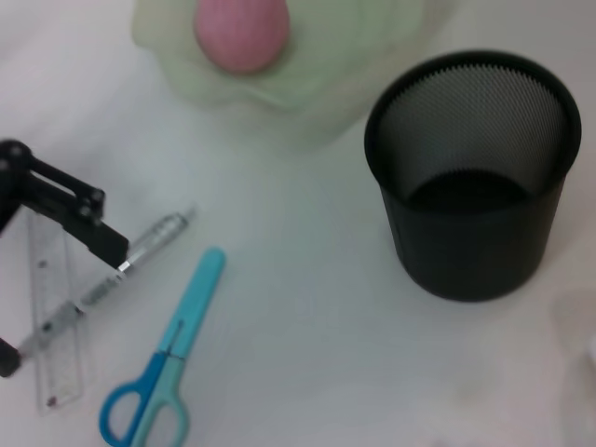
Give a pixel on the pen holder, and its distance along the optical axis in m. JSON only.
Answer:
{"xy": [470, 178], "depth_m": 0.323}

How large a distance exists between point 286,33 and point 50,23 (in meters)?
0.24

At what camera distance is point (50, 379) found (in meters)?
0.34

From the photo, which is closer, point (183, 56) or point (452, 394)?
point (452, 394)

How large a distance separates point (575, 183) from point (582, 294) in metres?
0.07

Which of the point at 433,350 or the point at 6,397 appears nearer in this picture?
the point at 433,350

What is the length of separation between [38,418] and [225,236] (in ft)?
0.49

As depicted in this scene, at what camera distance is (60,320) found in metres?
0.35

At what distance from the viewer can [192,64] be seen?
0.39 metres

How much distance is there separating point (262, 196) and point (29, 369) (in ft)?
0.58

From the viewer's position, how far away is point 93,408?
0.32 m

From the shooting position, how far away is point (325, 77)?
394 millimetres

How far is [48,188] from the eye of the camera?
29.2cm

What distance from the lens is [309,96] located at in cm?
39.1

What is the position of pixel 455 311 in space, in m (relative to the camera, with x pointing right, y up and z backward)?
(0.080, -0.046, -0.299)

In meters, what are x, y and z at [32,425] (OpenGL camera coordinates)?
(-0.157, -0.116, -0.328)

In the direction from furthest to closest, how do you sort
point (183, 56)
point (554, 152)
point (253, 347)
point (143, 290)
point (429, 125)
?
1. point (183, 56)
2. point (143, 290)
3. point (253, 347)
4. point (429, 125)
5. point (554, 152)

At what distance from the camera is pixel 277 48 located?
1.292 ft
